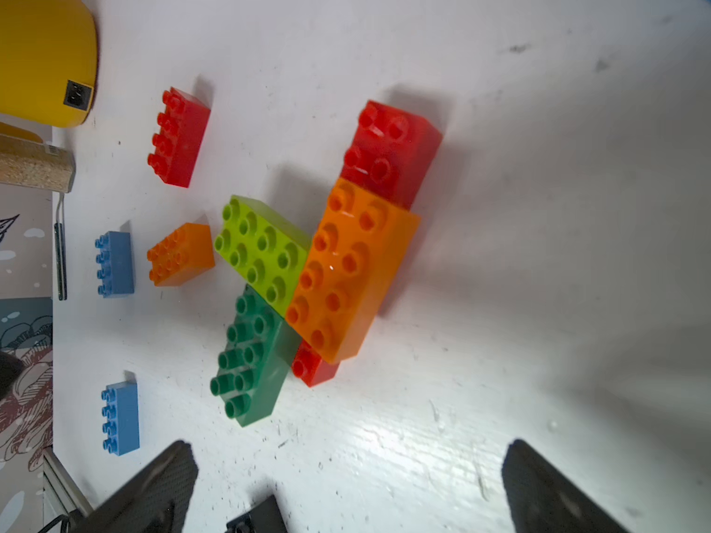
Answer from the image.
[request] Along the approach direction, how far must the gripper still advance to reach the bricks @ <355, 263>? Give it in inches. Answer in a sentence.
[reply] Measured along the approach axis, the fingertips are short of the bricks @ <355, 263> by 1.8 inches.
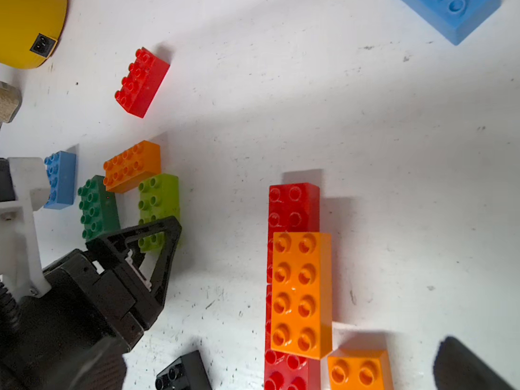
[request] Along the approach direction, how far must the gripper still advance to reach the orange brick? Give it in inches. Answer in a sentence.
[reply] Measured along the approach axis, the fingertips are short of the orange brick by 2.9 inches.
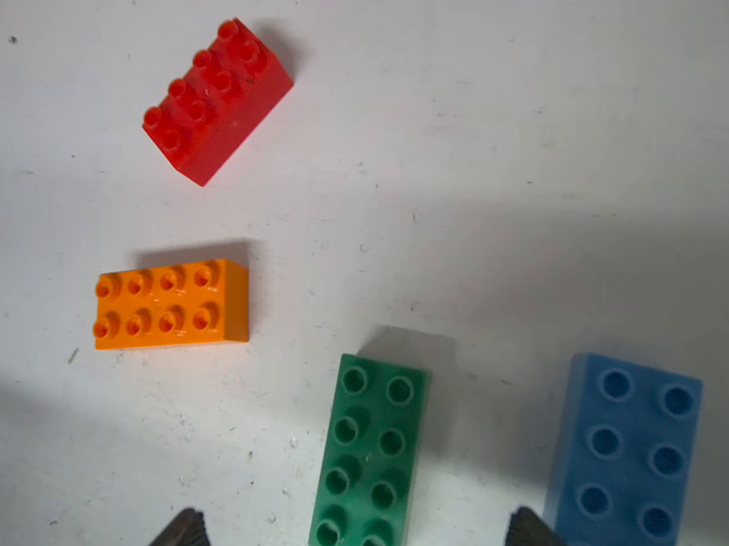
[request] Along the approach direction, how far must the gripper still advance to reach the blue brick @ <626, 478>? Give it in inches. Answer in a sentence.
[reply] Measured along the approach axis, the fingertips are short of the blue brick @ <626, 478> by 1.0 inches.
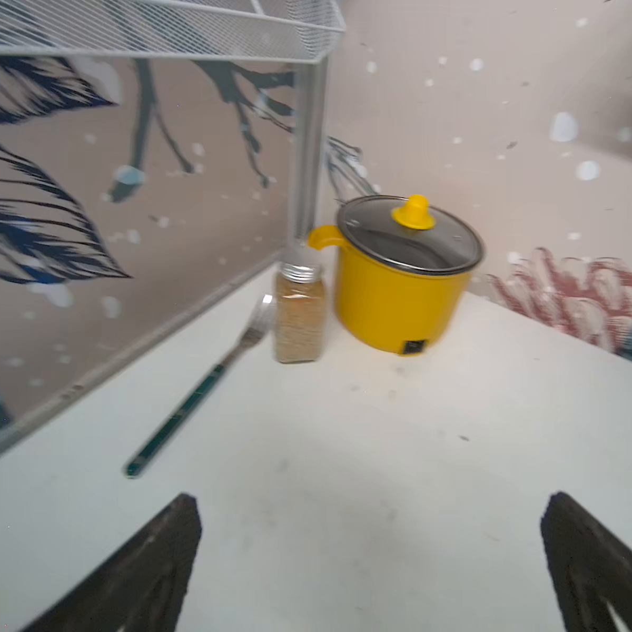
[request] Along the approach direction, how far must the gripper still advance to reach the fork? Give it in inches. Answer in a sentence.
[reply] Measured along the approach axis, the fingertips are short of the fork by 9.1 inches.
